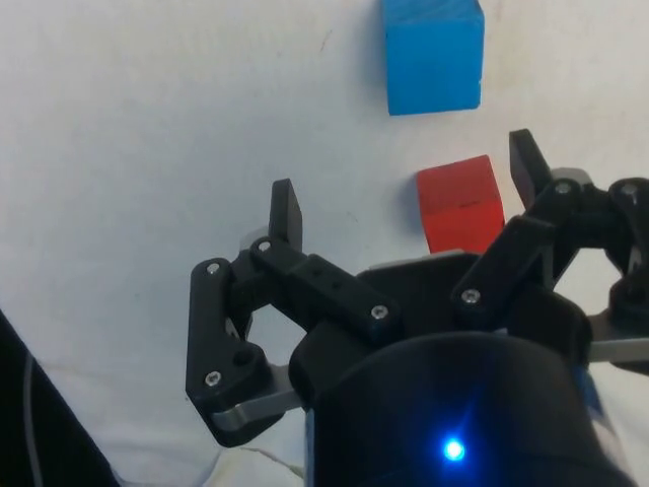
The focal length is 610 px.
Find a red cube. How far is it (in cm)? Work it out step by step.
Location: (461, 203)
Edges: (421, 218), (500, 199)
Size in pixels = sqrt((500 - 421)^2 + (218 - 199)^2) = 81 px
Actual size ≈ 4.8 cm
Depth = focal length * actual size / size in pixels = 610 * 4.8 / 81 = 36.1 cm
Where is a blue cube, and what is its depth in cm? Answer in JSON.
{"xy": [433, 56], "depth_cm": 31.3}
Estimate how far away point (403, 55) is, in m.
0.31
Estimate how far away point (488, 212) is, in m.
0.38
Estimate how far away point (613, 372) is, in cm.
54.8
